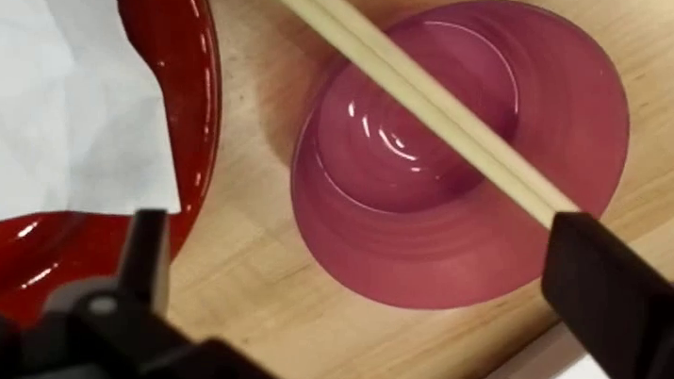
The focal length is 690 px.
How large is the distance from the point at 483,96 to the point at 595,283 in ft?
0.47

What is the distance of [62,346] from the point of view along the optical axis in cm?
10.6

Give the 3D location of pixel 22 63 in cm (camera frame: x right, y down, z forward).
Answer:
(-11.2, -4.5, 23.1)

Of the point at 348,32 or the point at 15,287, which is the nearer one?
the point at 348,32

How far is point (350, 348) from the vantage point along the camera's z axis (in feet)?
1.10

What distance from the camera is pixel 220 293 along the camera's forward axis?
1.004 ft

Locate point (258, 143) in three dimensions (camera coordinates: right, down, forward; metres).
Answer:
(-0.032, -0.018, 0.277)

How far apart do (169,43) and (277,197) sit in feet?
0.29

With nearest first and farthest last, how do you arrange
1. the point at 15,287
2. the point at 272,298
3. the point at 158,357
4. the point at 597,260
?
the point at 158,357 < the point at 597,260 < the point at 15,287 < the point at 272,298

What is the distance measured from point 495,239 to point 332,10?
5.03 inches

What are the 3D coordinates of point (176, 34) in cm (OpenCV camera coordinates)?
(-5.4, -5.2, 22.5)

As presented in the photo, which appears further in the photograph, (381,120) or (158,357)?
(381,120)

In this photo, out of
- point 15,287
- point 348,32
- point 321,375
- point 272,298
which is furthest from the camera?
point 321,375

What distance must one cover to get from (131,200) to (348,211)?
3.53 inches

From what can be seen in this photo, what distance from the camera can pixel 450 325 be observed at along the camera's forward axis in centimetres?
34.0

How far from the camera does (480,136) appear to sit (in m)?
0.24

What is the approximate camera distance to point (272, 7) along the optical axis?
253mm

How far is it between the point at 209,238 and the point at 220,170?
33mm

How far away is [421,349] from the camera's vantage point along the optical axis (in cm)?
34.4

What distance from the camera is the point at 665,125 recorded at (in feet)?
1.03

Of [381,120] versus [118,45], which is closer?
[118,45]

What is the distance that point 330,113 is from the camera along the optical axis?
0.902 ft

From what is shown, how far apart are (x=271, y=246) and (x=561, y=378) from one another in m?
0.14
